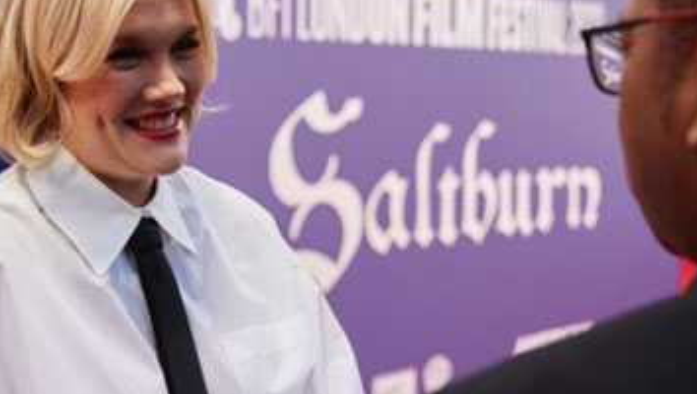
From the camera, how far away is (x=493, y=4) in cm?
499

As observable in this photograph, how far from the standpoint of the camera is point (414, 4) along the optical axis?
4621 mm

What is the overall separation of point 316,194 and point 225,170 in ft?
1.47

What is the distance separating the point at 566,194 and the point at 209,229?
158 inches

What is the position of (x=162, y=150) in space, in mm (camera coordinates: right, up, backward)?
(-227, 56, -1493)

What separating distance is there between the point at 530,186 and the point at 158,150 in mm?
3828

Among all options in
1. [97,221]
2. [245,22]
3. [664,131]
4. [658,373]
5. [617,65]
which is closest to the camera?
[658,373]

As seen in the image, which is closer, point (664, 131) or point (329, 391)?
point (664, 131)

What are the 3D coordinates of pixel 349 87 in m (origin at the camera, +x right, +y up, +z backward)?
(0.00, 0.39, -4.36)

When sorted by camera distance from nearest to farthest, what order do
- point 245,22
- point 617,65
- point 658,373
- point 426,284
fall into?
point 658,373 → point 617,65 → point 245,22 → point 426,284

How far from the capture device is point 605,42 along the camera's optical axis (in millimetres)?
887

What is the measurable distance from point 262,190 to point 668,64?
10.8 feet

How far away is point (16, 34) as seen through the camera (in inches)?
57.3

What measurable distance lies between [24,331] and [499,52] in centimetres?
388

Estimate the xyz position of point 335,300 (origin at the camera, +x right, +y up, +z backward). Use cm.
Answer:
(-4, -36, -430)

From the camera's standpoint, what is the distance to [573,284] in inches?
215

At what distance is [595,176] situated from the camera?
18.3 ft

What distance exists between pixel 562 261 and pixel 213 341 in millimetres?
4066

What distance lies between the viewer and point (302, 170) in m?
4.15

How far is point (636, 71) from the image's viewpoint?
0.76m

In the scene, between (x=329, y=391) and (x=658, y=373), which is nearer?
(x=658, y=373)

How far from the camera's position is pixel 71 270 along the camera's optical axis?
4.58 ft

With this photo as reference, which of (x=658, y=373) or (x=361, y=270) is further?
(x=361, y=270)
